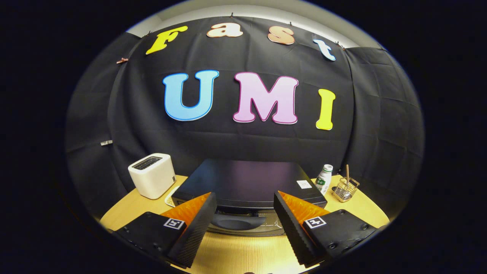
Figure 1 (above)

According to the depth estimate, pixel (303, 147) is 28.6 inches from the camera.
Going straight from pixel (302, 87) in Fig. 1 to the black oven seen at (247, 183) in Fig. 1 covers 27.5 inches.
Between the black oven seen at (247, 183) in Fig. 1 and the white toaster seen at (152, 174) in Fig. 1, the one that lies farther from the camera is the white toaster.
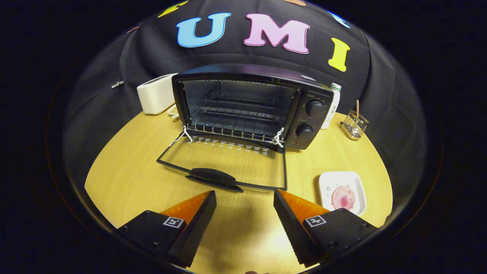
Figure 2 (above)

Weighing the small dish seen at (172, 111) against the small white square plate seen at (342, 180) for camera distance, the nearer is the small white square plate.
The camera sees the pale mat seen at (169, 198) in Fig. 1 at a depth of 14.6 inches.
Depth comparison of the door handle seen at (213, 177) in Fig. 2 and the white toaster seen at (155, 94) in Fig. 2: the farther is the white toaster.
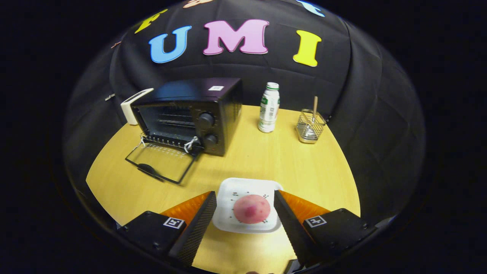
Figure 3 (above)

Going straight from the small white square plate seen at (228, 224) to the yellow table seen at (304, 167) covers 10.8 inches.
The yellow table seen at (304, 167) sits 13.2 inches from the camera.
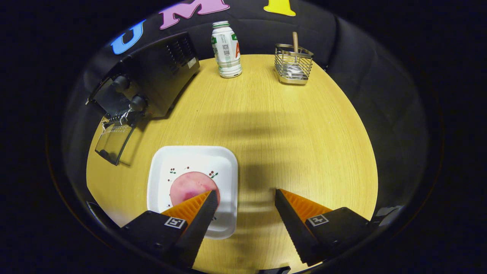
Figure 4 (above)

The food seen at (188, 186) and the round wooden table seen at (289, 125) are 7.9 inches apart.
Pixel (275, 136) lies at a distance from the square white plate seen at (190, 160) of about 5.6 inches.
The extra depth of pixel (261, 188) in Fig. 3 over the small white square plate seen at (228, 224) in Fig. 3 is 3.0 inches.
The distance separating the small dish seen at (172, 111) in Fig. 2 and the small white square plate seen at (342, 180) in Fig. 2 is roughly 24.3 inches.
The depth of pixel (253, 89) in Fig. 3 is 26.9 inches.
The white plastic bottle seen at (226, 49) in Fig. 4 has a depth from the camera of 8.1 inches.
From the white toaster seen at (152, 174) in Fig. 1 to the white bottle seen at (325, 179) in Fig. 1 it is 24.9 inches.
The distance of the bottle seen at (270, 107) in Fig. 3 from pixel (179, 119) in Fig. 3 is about 13.2 inches.
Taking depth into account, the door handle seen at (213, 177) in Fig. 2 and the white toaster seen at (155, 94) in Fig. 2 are 16.5 inches apart.
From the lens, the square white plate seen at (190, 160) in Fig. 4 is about 7.3 inches away.
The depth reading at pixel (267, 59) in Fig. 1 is 22.7 inches.
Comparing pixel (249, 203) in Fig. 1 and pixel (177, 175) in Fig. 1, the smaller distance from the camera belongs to pixel (249, 203) in Fig. 1.
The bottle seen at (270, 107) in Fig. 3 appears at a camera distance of 15.7 inches.
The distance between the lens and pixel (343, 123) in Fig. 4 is 7.8 inches.
